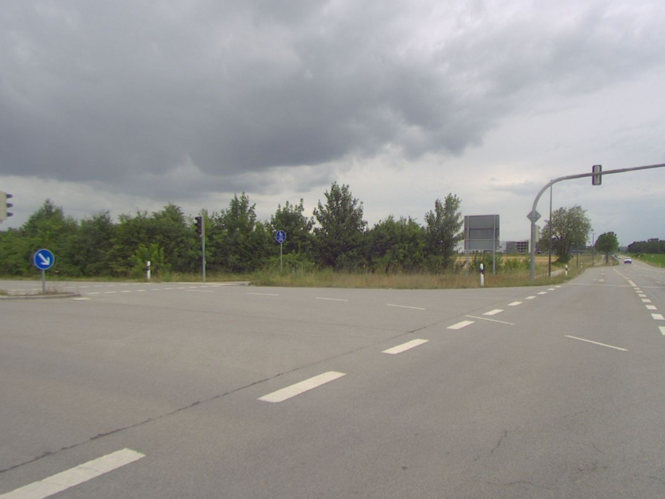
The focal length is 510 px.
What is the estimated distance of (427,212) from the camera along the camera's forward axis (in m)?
38.0

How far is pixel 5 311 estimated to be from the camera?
11.4 m

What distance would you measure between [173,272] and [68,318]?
755 inches

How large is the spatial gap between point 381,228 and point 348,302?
22476 millimetres

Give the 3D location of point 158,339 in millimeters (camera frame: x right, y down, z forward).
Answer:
(-2749, 1382, 8039)

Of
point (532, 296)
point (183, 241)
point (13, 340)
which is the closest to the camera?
point (13, 340)

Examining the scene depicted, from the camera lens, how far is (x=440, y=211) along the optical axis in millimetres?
37169

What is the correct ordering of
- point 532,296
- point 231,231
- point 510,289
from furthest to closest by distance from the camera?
point 231,231, point 510,289, point 532,296

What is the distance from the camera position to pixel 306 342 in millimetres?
8008

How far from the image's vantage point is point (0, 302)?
1361 centimetres

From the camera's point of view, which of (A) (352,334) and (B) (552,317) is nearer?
(A) (352,334)

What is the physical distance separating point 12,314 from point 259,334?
5.94m

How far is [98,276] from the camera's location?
28697 millimetres

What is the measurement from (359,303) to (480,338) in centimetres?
597

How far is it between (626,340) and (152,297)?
1265 cm

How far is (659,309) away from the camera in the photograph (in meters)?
13.9

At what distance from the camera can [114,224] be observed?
110 ft

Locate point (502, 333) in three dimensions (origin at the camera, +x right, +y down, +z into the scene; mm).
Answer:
(3179, 1505, 9332)

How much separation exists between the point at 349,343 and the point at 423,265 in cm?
3015

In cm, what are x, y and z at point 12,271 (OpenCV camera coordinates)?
(-2014, 134, 3236)

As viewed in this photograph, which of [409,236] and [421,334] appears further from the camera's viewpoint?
[409,236]

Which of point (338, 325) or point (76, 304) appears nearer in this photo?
point (338, 325)

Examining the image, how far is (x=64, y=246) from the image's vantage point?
32.1 metres
